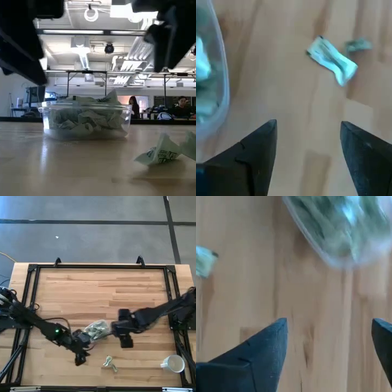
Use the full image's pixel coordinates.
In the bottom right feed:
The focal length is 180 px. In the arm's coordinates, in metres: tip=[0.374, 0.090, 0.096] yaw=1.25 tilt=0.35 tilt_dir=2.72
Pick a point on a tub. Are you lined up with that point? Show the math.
Tub: at (348, 223)
Where the gripper would land: (320, 309)
Error right in the image ≈ 0.023 m
Error up in the image ≈ 0.084 m
Image right, in the arm's axes = (cos(yaw), sin(yaw)) = (cos(1.25), sin(1.25)) = (0.315, 0.949)
Image up, in the arm's axes = (-sin(yaw), cos(yaw)) = (-0.949, 0.315)
Move = error right × image right + error up × image up = 0.023 × (0.315, 0.949) + 0.084 × (-0.949, 0.315) = (-0.072, 0.048) m
New position = tip + move = (0.374, 0.090) + (-0.072, 0.048) = (0.302, 0.138) m
Distance to move = √((-0.072)² + 0.048²) = 0.087 m
Lined up (within 0.02 m)? 0.087 ≥ 0.02, so no
